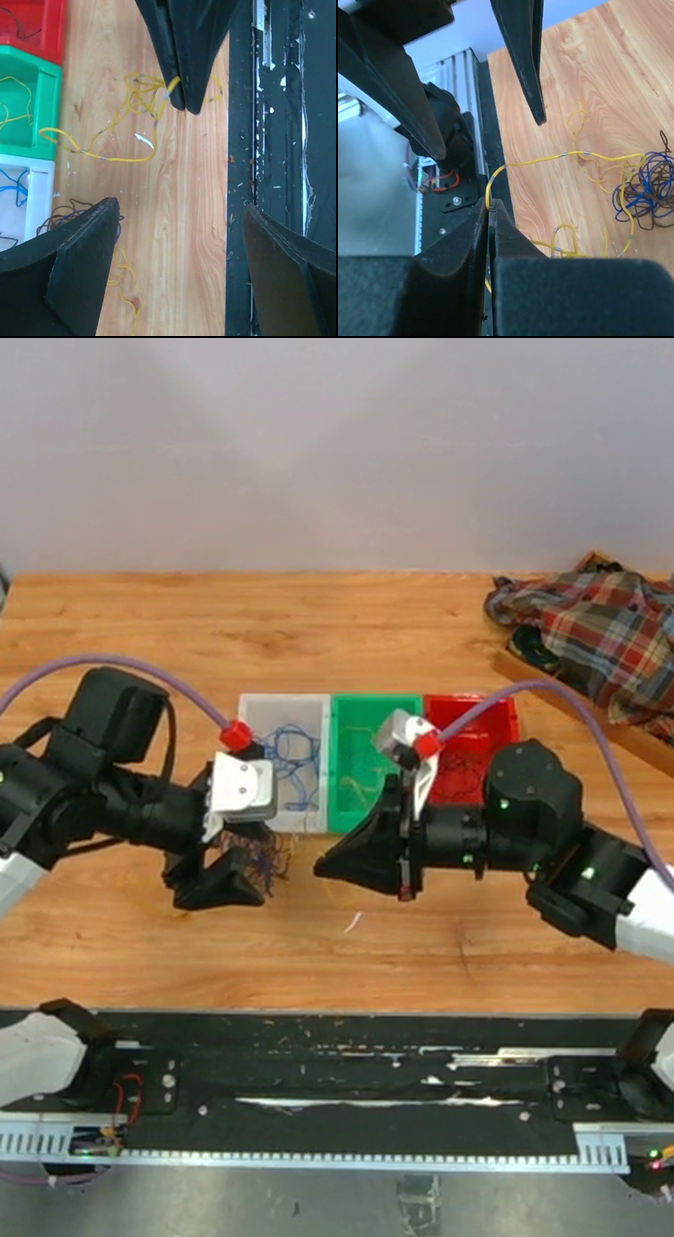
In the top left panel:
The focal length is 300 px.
The forward distance from the fingertips along the tool axis to the red bin seen at column 54, row 28 is 29.6 cm.
The green bin seen at column 47, row 105 is located 29.0 cm from the end effector's fingertips.
The left-right offset of the red bin seen at column 54, row 28 with respect to the end effector is 16.5 cm left.
